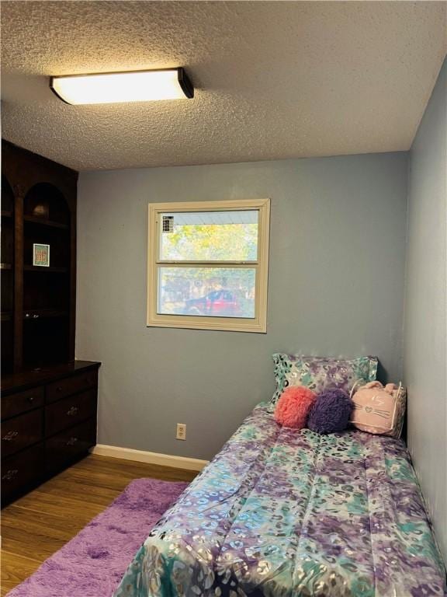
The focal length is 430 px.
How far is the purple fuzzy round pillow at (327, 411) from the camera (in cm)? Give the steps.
Edges: (308, 412), (353, 412)
Physical span: about 27.5 cm
Apparent span = 353 - 308 = 45 px
Distance from the camera = focal length * physical span / apparent span = 430 * 27.5 / 45 = 262.8 cm
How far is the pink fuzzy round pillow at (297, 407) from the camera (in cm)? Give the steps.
Edges: (302, 386), (285, 427)
Physical span: about 28.6 cm
Apparent span = sqrt((302 - 285)^2 + (427 - 386)^2) = 44 px
Distance from the camera = focal length * physical span / apparent span = 430 * 28.6 / 44 = 279.5 cm
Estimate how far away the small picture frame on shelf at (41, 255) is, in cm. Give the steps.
Edges: (41, 243), (41, 267)
Physical span: about 19.1 cm
Apparent span = 267 - 243 = 24 px
Distance from the camera = focal length * physical span / apparent span = 430 * 19.1 / 24 = 342.2 cm
